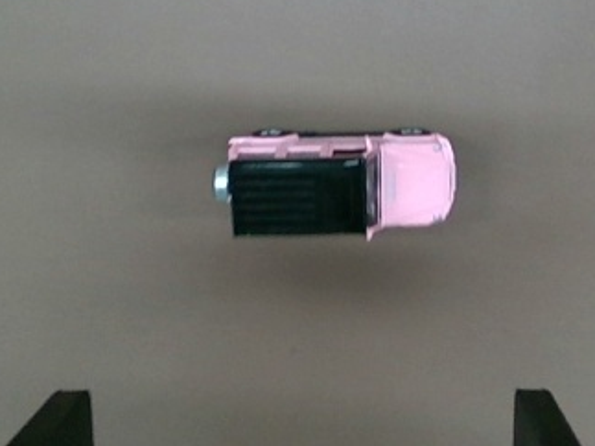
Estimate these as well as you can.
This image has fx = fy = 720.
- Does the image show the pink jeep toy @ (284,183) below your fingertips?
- No
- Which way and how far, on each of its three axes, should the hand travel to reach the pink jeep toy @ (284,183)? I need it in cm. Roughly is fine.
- Left: 2 centimeters, up: 2 centimeters, forward: 21 centimeters
